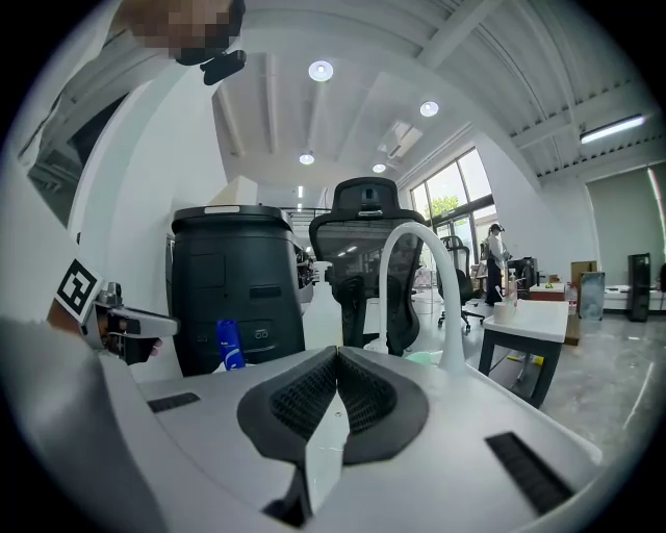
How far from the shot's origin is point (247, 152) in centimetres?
523.4

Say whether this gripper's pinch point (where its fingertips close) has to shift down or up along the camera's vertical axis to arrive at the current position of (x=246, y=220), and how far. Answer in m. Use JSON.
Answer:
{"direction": "up", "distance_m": 0.238}

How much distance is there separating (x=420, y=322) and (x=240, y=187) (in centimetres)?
307.7

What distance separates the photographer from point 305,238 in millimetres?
5917

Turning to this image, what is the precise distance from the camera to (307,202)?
723.9 centimetres

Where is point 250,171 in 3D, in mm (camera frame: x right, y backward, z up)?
(-3707, -5589, 4155)

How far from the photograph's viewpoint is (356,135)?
479.1 cm

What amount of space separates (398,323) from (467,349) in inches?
49.00

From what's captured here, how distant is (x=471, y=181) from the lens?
3.674 meters

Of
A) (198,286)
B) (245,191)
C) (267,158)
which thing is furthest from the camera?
(267,158)

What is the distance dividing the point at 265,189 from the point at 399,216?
7550 mm

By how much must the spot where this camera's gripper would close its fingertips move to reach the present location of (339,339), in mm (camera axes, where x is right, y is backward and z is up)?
(12, -165, -77)

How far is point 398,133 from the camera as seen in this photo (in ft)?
13.126

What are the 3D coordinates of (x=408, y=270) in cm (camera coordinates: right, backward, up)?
(33.3, -69.9, -0.8)

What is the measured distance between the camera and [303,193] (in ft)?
23.021

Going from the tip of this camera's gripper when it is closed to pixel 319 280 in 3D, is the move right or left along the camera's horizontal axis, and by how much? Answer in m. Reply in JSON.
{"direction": "left", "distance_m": 0.026}

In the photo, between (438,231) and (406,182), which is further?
(406,182)

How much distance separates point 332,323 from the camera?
10.47 inches

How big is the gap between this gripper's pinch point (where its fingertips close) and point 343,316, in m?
0.688

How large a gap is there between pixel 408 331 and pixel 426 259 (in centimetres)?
554.4

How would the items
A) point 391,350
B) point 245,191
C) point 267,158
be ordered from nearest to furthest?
point 391,350 < point 245,191 < point 267,158

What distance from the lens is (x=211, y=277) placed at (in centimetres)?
49.2

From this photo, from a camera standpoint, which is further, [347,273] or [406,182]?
[406,182]

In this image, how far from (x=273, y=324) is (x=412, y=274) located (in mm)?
647

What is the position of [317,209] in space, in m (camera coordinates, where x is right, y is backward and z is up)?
(-0.800, -6.282, 2.445)

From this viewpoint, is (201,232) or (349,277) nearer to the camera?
(201,232)

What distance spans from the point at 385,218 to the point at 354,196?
16.3 cm
